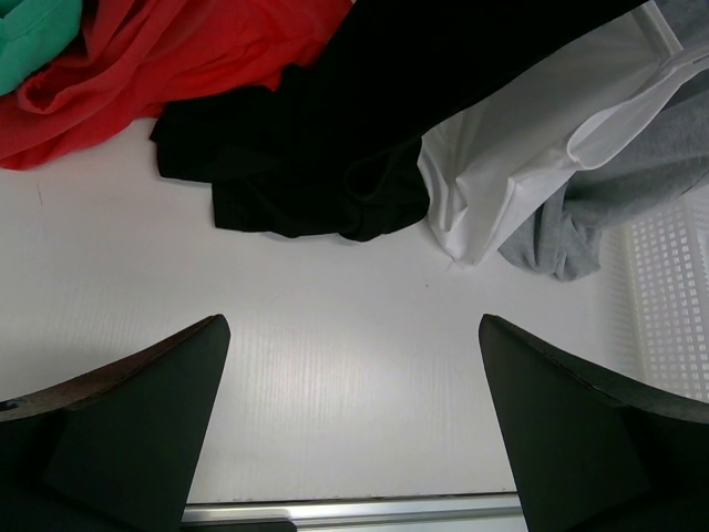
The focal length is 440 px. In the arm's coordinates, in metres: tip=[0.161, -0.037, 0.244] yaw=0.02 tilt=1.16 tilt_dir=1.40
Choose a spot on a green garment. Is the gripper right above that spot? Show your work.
Green garment: at (38, 28)
Spot straight below the gripper: (245, 354)
Error right in the image ≈ -0.137 m
Error up in the image ≈ 0.158 m
Image right, in the arm's axes = (cos(yaw), sin(yaw)) = (cos(0.02), sin(0.02)) = (1.000, 0.020)
Image up, in the arm's axes = (-sin(yaw), cos(yaw)) = (-0.020, 1.000)
Move = error right · image right + error up · image up = -0.137 · (1.000, 0.020) + 0.158 · (-0.020, 1.000) = (-0.140, 0.155) m
New position = tip + move = (0.161, -0.037) + (-0.140, 0.155) = (0.021, 0.118) m
Length of the move = √((-0.140)² + 0.155²) = 0.209 m
Lined up (within 0.02 m)? 0.209 ≥ 0.02, so no
